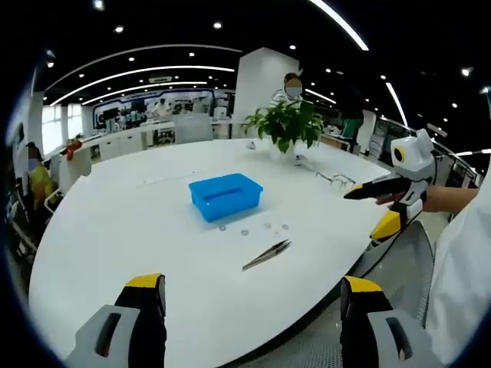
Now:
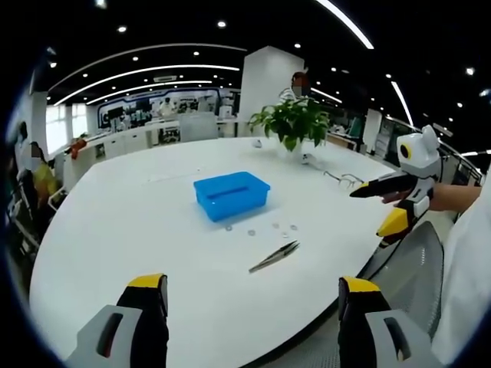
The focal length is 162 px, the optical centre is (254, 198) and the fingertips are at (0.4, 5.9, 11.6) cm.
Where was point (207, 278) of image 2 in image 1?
[202, 277]
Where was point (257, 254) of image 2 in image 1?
[249, 254]
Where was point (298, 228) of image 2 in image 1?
[289, 227]
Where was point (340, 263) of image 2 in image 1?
[331, 262]
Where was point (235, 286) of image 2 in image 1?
[229, 284]
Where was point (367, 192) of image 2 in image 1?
[360, 194]
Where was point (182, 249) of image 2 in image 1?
[177, 249]
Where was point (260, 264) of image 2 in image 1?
[253, 261]
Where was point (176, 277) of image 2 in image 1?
[173, 276]
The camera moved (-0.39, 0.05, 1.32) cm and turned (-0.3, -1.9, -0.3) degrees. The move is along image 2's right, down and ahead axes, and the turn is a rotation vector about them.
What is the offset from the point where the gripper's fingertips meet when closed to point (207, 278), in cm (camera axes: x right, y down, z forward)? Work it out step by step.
Same point in image 1: (202, 277)
Lens distortion: too large to triangulate
Depth ≈ 23.4 cm
Right of the camera ≈ -7.7 cm
Down from the camera ≈ 13.1 cm
From the fingertips = (right, down, depth) − fingertips = (-7.7, 13.1, 23.4) − (0.4, 5.9, 11.6) = (-8.1, 7.2, 11.8) cm
If I closed now, would that point be between the fingertips? no
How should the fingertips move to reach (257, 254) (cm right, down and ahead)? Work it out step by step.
Same point in image 1: (249, 254)
Lens distortion: small
Without the rotation = (249, 254) rotated by (0.3, 1.9, 0.3) degrees = (254, 253)
Shift in x = 254 − 257 = -3 px, too small to triangulate
Depth ≈ 28.8 cm
Right of the camera ≈ 0.5 cm
Down from the camera ≈ 10.5 cm
From the fingertips = (right, down, depth) − fingertips = (0.5, 10.5, 28.8) − (0.4, 5.9, 11.6) = (0.1, 4.6, 17.2) cm
If I closed now, would that point be between the fingertips? no
